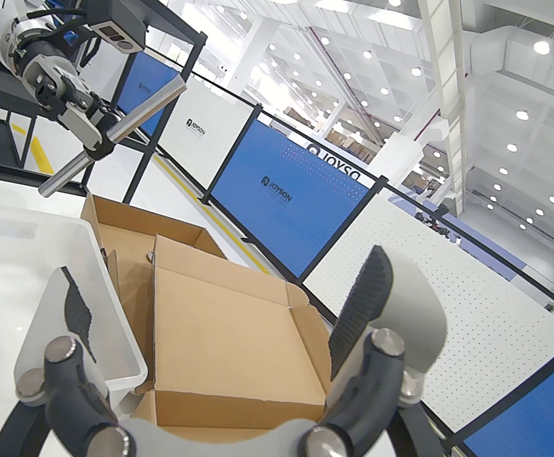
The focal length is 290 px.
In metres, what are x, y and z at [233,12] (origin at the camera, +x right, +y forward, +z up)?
(-0.882, 5.788, 4.373)

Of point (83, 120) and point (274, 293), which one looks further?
point (274, 293)

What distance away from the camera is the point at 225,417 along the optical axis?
36.6 cm

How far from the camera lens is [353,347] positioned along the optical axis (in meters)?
0.088

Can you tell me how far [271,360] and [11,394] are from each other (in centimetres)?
31.5

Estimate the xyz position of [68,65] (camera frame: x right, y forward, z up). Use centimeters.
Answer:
(-23.3, 29.1, 18.3)

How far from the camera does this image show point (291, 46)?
18.937ft

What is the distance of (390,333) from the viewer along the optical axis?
0.080 metres

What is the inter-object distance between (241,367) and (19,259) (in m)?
0.364

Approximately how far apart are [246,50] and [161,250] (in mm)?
6295

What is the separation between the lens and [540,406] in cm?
157.9

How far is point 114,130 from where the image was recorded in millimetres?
310

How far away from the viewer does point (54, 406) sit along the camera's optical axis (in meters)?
0.058

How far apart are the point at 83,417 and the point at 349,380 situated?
62 mm

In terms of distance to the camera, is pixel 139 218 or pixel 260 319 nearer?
pixel 260 319

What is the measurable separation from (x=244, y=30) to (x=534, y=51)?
15.720ft

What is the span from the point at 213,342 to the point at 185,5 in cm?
734.5

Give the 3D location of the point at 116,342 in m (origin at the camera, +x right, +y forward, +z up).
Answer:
(-0.181, 0.303, -0.131)

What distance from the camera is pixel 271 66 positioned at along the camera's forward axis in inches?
238.43

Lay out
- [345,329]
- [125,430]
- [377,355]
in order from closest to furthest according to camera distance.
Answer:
1. [125,430]
2. [377,355]
3. [345,329]

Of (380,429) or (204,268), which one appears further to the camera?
(204,268)

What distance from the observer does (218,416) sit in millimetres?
358

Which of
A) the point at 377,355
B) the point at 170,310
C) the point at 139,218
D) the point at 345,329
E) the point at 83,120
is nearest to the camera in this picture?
the point at 377,355
